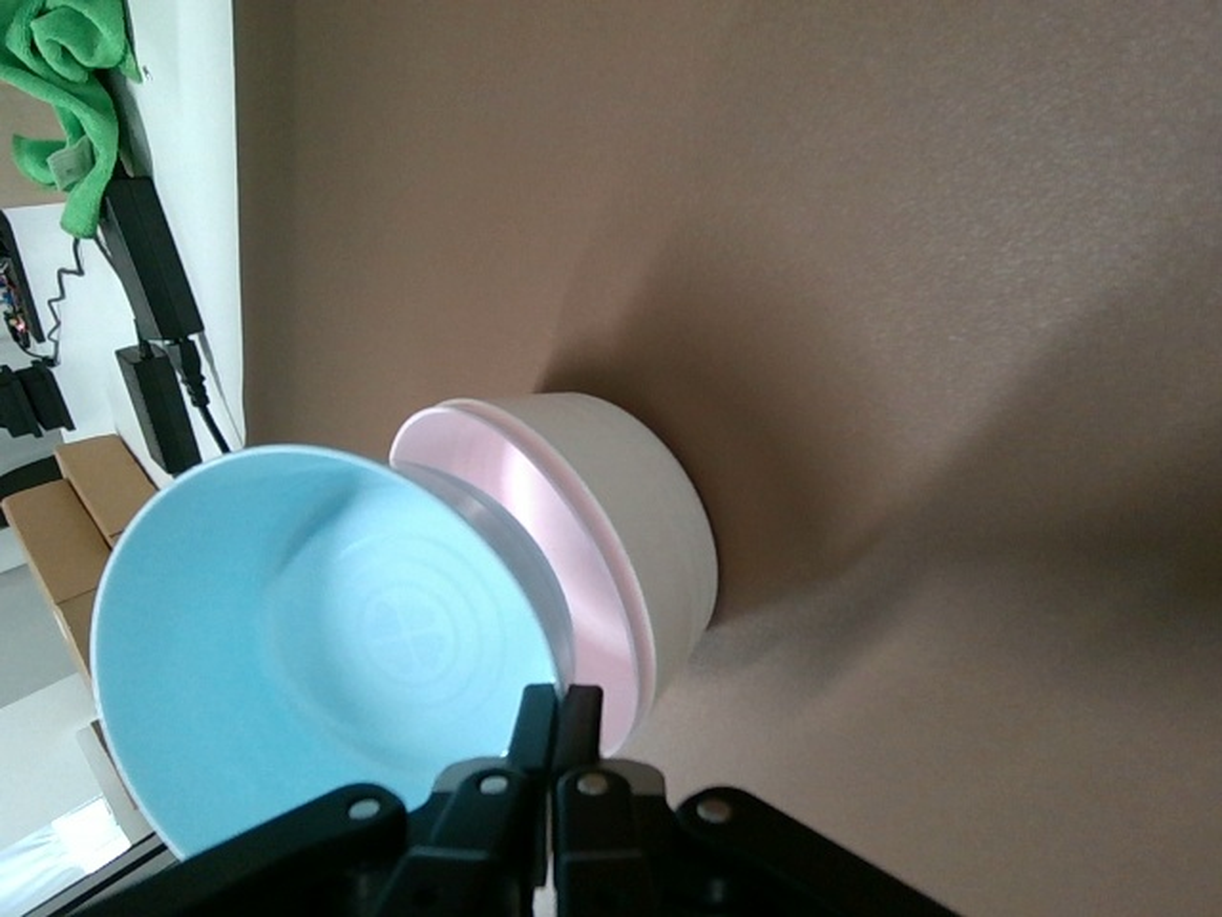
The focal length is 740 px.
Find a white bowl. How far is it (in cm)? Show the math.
Pixel: (659, 512)
Edges: (489, 401), (682, 660)
Size in pixels = sqrt((682 - 489)^2 + (660 - 401)^2) = 323 px
Real size: about 9.3 cm
Depth = focal length * real size / size in pixels = 740 * 9.3 / 323 = 21.3 cm
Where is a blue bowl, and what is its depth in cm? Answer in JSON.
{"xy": [306, 640], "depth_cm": 20.0}
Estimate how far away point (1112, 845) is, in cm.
17.5
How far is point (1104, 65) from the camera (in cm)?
12.5
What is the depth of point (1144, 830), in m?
0.168
